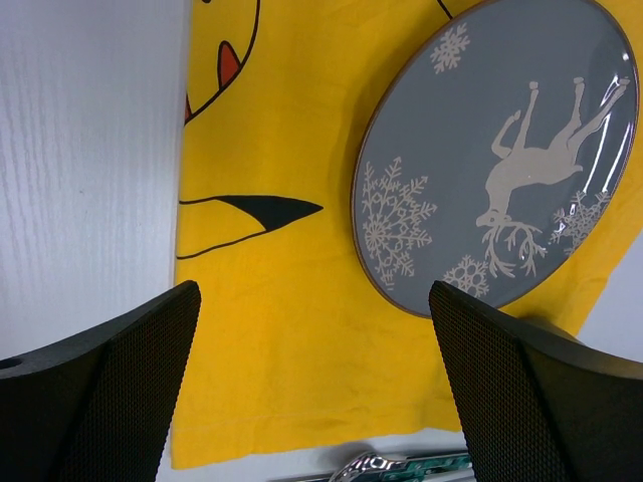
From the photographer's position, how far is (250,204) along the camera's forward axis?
22.1 cm

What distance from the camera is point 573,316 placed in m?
0.377

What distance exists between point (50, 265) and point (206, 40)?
140 millimetres

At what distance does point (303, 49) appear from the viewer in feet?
0.636

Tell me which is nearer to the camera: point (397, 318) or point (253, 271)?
point (253, 271)

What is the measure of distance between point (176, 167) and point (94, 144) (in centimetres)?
3.8

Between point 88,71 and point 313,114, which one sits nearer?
point 88,71

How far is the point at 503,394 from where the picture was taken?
0.094 metres

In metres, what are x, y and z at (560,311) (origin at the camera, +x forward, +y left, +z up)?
(0.365, -0.222, -0.064)

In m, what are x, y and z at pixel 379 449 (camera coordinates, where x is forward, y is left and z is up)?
(0.379, -0.055, -0.199)

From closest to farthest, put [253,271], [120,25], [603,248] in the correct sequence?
[120,25]
[253,271]
[603,248]

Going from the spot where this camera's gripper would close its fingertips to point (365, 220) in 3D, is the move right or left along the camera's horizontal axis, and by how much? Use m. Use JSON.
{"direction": "right", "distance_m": 0.029}

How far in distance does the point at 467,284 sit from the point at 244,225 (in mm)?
174

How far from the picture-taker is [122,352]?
0.093 metres

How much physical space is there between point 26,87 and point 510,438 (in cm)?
22.0

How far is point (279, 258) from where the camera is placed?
9.56 inches

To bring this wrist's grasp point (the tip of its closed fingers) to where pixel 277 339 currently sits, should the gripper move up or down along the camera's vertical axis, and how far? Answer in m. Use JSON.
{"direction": "down", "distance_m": 0.048}

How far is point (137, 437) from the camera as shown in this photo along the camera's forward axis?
0.331ft

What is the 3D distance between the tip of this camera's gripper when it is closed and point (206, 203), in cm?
9.5

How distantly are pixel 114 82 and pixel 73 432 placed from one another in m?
0.157

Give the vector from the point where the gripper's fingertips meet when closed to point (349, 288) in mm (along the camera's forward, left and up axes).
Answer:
(122, -22, -13)

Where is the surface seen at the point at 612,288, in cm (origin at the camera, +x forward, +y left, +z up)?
(38.0, -28.3, -4.4)

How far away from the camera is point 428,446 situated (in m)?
0.406

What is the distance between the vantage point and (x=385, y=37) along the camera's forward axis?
203 mm

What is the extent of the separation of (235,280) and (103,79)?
0.124 meters

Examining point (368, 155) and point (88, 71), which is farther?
point (368, 155)

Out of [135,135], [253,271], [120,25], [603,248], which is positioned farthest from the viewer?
[603,248]
